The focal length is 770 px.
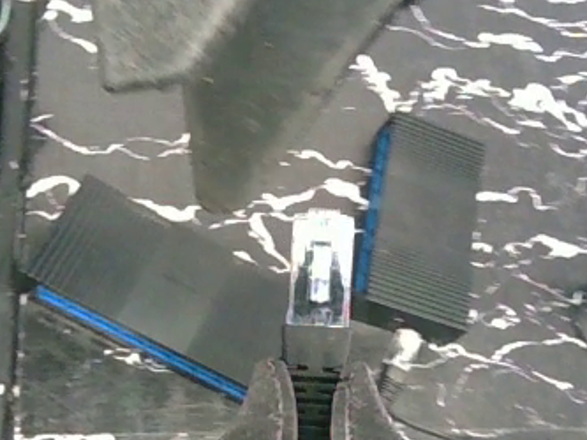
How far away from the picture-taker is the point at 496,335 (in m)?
0.472

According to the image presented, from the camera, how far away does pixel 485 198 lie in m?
0.520

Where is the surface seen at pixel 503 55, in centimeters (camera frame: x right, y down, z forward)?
(16.2, -12.6, 59.1)

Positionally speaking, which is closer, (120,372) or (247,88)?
(247,88)

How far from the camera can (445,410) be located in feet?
1.434

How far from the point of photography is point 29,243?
16.01 inches

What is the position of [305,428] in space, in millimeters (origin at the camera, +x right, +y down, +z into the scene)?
(2, 29, 104)

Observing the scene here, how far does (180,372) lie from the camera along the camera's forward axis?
0.395 metres

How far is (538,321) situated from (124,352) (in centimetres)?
26.4

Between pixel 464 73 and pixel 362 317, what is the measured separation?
224mm

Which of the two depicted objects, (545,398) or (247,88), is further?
(545,398)

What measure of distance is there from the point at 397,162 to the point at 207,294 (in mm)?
153

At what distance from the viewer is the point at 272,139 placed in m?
0.193

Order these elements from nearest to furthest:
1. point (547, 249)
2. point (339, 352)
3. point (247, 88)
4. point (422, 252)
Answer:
1. point (339, 352)
2. point (247, 88)
3. point (422, 252)
4. point (547, 249)

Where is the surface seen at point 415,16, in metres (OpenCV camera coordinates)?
(0.091, -0.151, 0.578)

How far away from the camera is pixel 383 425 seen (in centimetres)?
10.4

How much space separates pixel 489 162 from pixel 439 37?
4.23 inches

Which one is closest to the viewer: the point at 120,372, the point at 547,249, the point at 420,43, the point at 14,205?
the point at 120,372

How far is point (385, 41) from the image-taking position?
0.557m

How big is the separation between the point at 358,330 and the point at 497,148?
18.8 centimetres

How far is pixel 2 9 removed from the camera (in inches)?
16.85

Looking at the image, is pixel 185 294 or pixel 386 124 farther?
pixel 386 124

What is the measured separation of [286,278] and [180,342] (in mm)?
76
